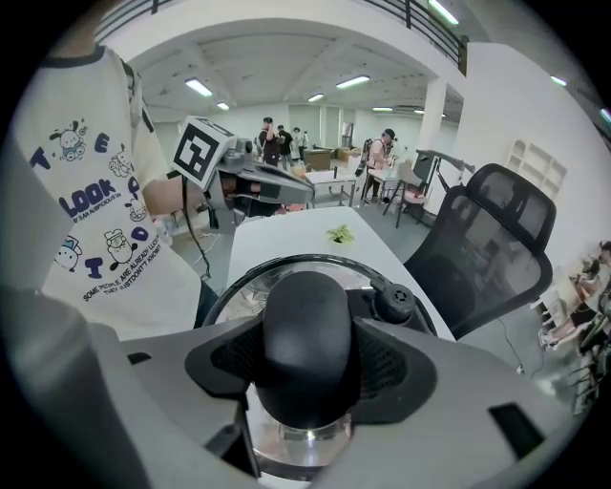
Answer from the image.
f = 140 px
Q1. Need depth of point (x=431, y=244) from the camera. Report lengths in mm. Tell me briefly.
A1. Estimated at 573 mm.

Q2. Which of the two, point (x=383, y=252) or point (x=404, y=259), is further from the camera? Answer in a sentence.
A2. Point (x=404, y=259) is deeper.

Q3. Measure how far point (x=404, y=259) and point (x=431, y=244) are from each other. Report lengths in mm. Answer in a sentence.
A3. They're about 1221 mm apart.

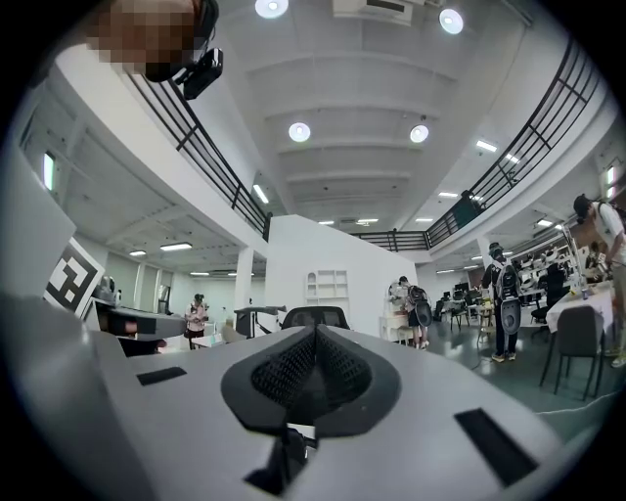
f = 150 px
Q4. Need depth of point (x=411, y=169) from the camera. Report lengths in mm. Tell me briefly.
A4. Estimated at 5293 mm.

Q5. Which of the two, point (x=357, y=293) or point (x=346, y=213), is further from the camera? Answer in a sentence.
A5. Point (x=346, y=213) is deeper.

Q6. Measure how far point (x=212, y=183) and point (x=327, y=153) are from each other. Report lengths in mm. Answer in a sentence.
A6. They're about 4407 mm apart.

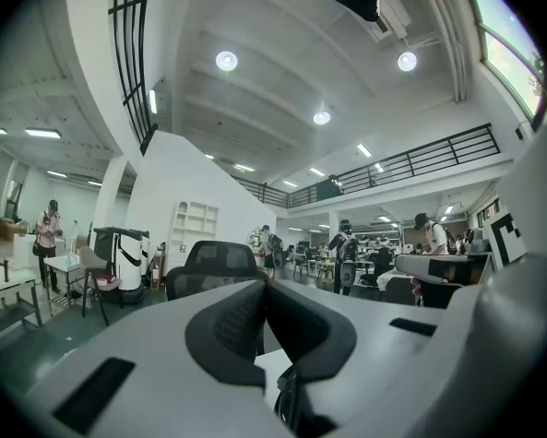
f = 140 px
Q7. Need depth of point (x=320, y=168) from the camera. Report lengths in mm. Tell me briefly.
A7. Estimated at 6564 mm.

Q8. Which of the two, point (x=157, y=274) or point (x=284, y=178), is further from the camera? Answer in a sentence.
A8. Point (x=284, y=178) is deeper.

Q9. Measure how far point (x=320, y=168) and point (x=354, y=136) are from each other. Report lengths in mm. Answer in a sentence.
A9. They're about 2192 mm apart.

